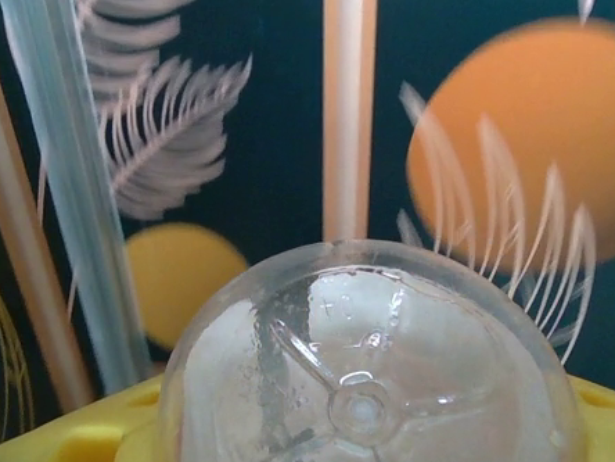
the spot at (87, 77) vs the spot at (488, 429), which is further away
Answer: the spot at (87, 77)
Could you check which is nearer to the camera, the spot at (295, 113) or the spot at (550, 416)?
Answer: the spot at (550, 416)
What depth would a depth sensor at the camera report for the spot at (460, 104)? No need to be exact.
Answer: 442 mm
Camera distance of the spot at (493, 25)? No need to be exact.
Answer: 405 mm
